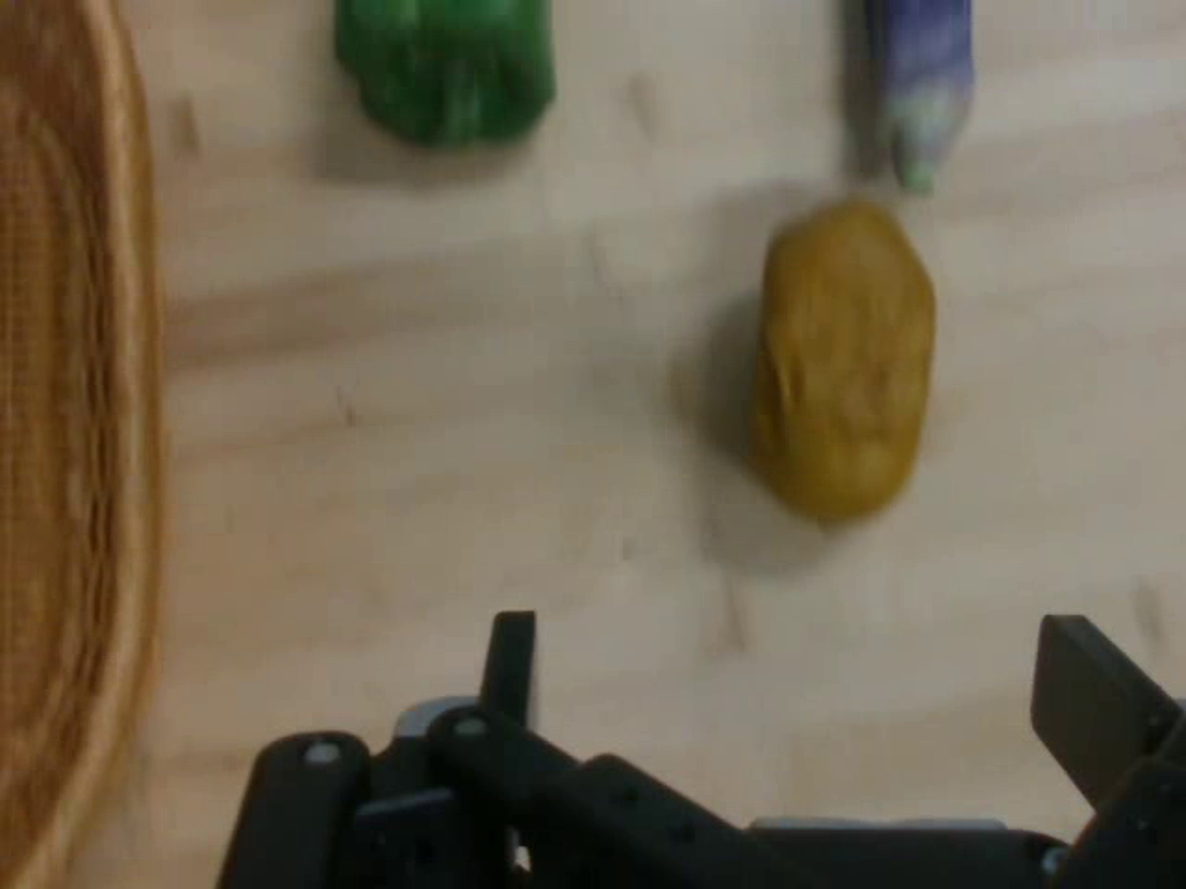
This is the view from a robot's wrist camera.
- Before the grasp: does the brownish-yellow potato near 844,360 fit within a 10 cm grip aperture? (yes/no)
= yes
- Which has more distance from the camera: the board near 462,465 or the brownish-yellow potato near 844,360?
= board
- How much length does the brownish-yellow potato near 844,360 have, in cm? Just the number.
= 9.4
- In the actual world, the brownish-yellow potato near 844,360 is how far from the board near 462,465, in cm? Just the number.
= 12.5
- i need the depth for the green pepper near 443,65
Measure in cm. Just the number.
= 34.0
